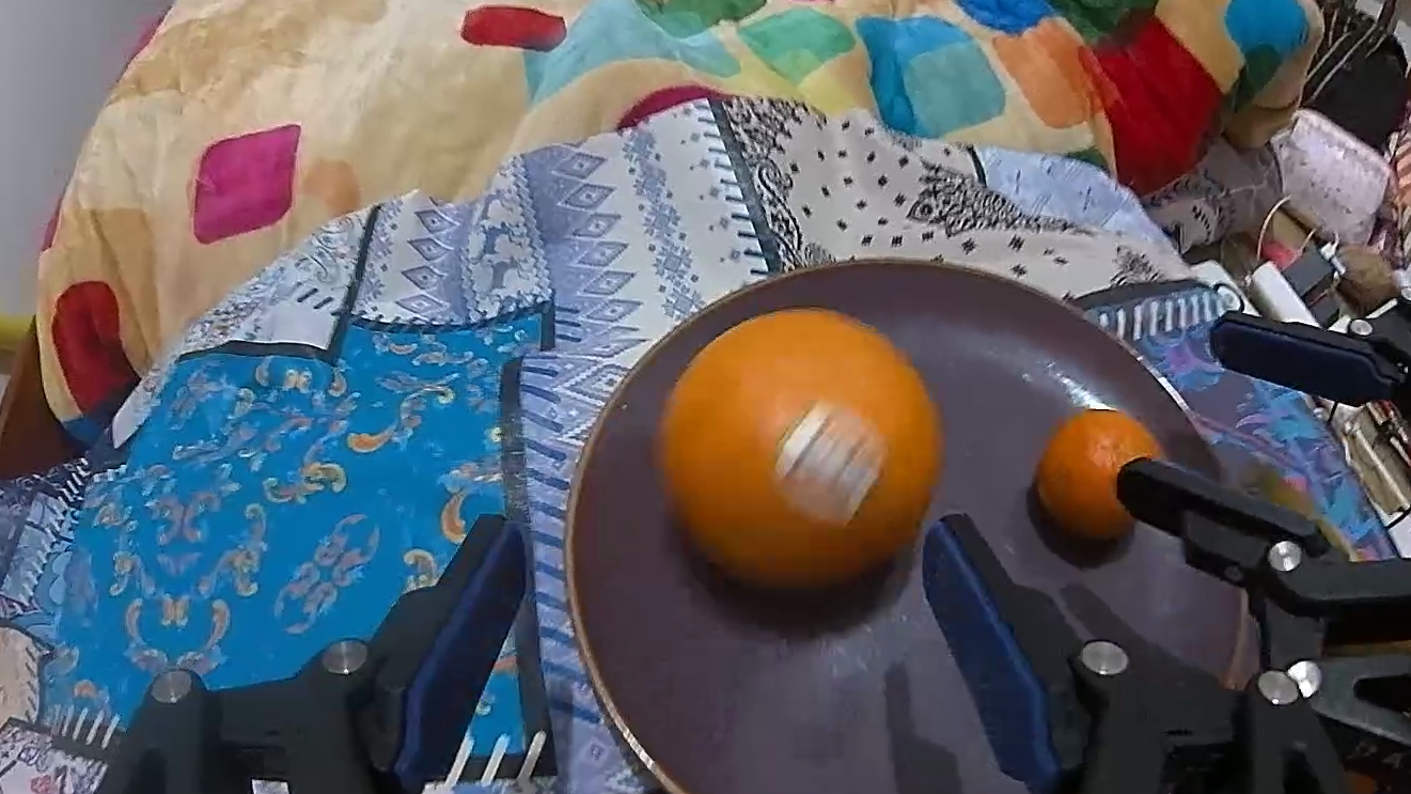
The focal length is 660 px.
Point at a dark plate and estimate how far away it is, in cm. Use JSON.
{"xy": [828, 737], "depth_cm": 13.7}
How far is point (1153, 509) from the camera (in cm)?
12.6
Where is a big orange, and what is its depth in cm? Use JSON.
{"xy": [798, 438], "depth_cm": 13.4}
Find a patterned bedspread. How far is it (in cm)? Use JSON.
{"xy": [412, 91], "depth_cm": 38.2}
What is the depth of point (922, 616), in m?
0.160
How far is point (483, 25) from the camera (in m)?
0.436
